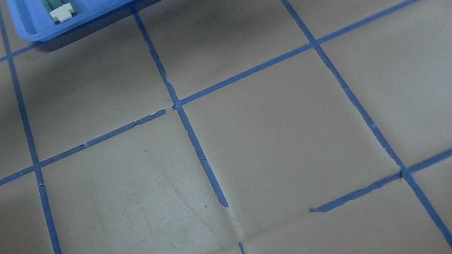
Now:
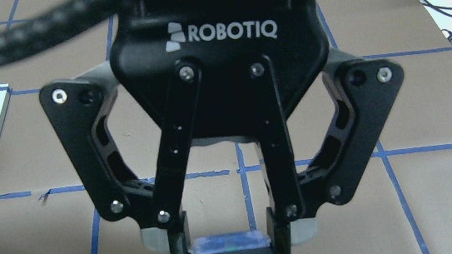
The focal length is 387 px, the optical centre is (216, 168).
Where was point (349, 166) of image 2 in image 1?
moved
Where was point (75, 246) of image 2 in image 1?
[31, 234]
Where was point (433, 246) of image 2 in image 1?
[382, 123]
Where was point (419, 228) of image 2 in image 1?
[365, 109]
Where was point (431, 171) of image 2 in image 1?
[367, 46]
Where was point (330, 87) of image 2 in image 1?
moved
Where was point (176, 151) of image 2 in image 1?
moved
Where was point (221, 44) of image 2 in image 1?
moved
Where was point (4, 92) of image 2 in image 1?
out of view
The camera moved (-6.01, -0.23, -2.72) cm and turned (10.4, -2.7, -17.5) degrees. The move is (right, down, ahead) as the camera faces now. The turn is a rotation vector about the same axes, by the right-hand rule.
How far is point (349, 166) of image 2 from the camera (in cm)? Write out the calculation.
In image 1: it moved, so can't triangulate
Depth: about 17.3 cm
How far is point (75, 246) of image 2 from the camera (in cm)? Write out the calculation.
In image 1: (31, 234)
Lens distortion: small
Corrected for the turn = (31, 234) rotated by (-10.4, 2.7, 17.5) degrees = (25, 248)
Disparity in x = 25 - 75 = -50 px
Pixels from centre = 25 - 216 = -191 px
Depth = (focal length * move right - pixels from centre * move ahead) / disparity = (387 * (-6.01) - (-191) * (-2.72)) / (-50) = (-2325.87 - 519.52) / (-50) = -2845.39 / (-50) = 56.9 cm
